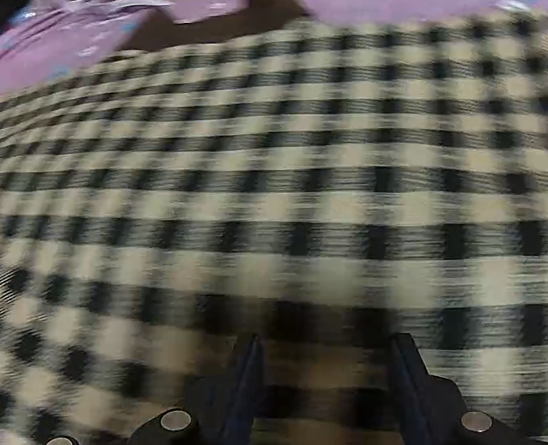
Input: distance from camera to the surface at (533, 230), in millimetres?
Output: 122mm.
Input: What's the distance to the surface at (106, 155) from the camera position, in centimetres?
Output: 21.4cm.
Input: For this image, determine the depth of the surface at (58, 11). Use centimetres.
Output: 52.4cm.
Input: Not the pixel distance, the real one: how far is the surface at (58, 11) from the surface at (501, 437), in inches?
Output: 28.4in.
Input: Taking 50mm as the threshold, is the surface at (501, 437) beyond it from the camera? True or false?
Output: True.
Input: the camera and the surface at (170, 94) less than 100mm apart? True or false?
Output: False.
